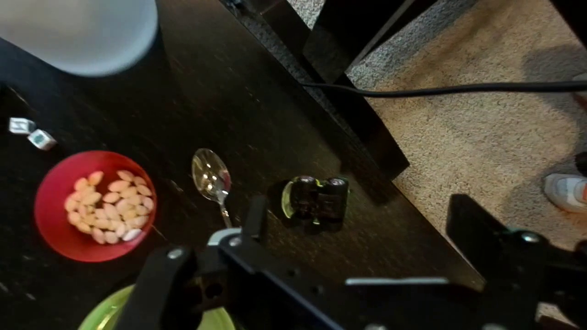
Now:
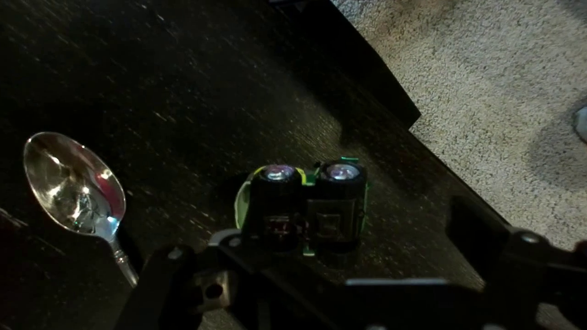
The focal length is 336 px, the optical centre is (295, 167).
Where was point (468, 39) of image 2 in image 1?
[456, 112]
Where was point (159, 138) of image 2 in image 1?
[249, 157]
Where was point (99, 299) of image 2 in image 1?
[210, 233]
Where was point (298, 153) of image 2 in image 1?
[317, 173]
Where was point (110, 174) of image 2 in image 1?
[226, 171]
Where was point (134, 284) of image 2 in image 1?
[228, 227]
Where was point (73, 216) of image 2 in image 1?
[207, 188]
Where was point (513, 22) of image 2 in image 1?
[494, 102]
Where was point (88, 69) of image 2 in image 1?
[221, 121]
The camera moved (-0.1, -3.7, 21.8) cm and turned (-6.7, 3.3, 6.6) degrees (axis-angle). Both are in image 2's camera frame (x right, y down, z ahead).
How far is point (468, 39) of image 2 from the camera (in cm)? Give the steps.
Same point in image 1: (456, 112)
Lens distortion: small
Without the rotation = (456, 112) rotated by (6.7, -3.3, -6.6) degrees = (428, 55)
Parallax in x = 428 - 468 = -40 px
Pixels from centre = 428 - 295 = 133 px
Depth = (focal length * move right - pixels from centre * move ahead) / parallax = (336 * (-0.1) - 133 * 21.8) / (-40) = (-33.6 - 2899.4) / (-40) = -2933 / (-40) = 73.3 cm
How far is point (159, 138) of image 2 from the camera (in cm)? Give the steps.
Same point in image 1: (249, 157)
Lens distortion: small
Without the rotation = (249, 157) rotated by (6.7, -3.3, -6.6) degrees = (225, 124)
Parallax in x = 225 - 159 = 66 px
Pixels from centre = 225 - 295 = -70 px
Depth = (focal length * move right - pixels from centre * move ahead) / parallax = (336 * (-0.1) - (-70) * 21.8) / 66 = (-33.6 - (-1526)) / 66 = 1492.4 / 66 = 22.6 cm
